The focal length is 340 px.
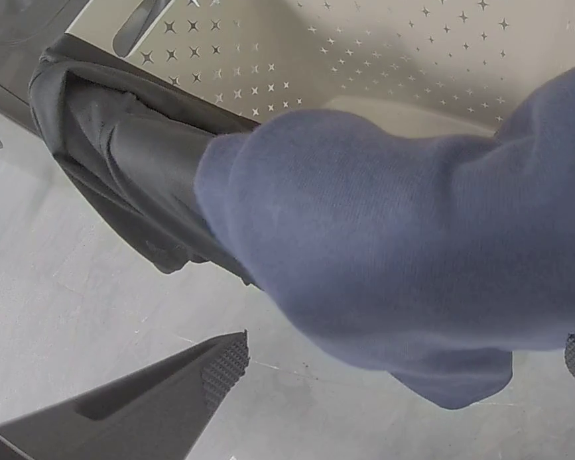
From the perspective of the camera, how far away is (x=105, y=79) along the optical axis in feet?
0.731

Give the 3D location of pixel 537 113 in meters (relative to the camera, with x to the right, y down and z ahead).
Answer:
(0.056, -0.026, 0.061)

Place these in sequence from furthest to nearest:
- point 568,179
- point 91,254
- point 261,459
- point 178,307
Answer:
1. point 91,254
2. point 178,307
3. point 261,459
4. point 568,179

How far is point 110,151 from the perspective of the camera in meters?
0.213

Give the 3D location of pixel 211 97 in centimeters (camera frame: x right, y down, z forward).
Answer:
(-9.4, -15.0, 39.5)

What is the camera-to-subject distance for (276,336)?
486 mm

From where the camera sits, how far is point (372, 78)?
441mm

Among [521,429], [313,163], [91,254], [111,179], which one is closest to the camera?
[313,163]

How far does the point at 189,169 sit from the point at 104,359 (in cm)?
64.7

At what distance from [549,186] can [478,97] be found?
1.231 feet

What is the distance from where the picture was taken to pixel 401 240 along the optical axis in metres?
0.066

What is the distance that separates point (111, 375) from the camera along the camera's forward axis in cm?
63.8

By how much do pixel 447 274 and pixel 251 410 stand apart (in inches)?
19.26

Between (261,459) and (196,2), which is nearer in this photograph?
(196,2)

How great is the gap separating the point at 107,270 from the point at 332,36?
2.048 feet

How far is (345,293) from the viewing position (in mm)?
79

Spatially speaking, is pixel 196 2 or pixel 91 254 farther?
pixel 91 254

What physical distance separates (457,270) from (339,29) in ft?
1.310

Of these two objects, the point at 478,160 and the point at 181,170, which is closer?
the point at 478,160

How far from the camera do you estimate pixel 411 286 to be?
0.228 ft

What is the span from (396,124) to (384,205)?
0.445 m

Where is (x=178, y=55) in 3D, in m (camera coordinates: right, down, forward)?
(-0.124, -0.176, 0.342)

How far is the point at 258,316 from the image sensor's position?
509 mm
